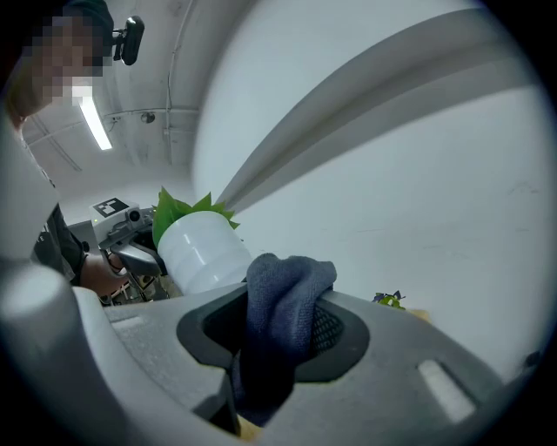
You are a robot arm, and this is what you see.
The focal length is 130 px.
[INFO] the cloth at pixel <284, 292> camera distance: 8 centimeters
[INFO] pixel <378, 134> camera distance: 30 centimeters
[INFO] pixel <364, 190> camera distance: 38 centimeters
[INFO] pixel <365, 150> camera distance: 35 centimeters
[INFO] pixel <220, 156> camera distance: 87 centimeters
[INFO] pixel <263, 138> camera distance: 47 centimeters
